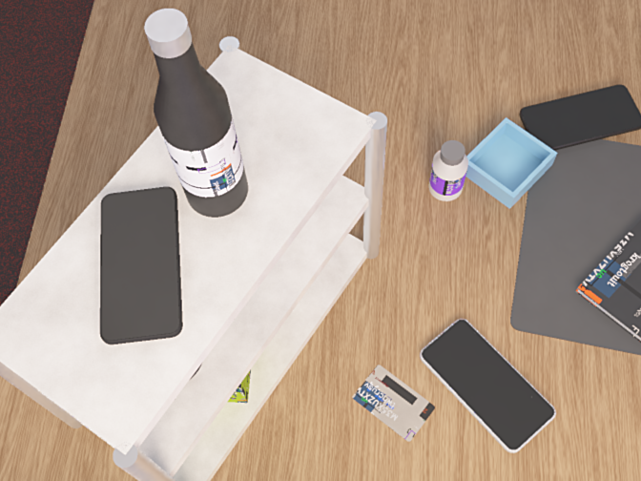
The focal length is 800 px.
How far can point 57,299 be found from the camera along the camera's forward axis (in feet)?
2.35

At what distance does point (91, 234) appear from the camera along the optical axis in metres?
0.74

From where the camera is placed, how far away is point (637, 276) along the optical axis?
1.02 metres

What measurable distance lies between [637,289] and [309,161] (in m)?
0.49

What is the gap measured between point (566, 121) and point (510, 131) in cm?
8.2

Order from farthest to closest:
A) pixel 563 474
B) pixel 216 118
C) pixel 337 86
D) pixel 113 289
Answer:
1. pixel 337 86
2. pixel 563 474
3. pixel 113 289
4. pixel 216 118

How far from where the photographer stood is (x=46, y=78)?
7.344ft

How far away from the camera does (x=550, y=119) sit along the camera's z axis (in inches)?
44.33

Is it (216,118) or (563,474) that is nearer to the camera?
(216,118)

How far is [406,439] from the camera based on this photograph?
0.95 meters

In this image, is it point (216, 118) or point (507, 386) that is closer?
point (216, 118)

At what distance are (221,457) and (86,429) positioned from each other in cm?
17.6

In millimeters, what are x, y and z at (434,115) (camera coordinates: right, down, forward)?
(162, -179, 1149)

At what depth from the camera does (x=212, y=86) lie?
0.61 meters

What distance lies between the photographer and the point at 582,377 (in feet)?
3.20

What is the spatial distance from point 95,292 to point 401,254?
45.8cm

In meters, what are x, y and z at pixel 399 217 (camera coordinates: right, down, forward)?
(0.105, -0.031, 1.080)
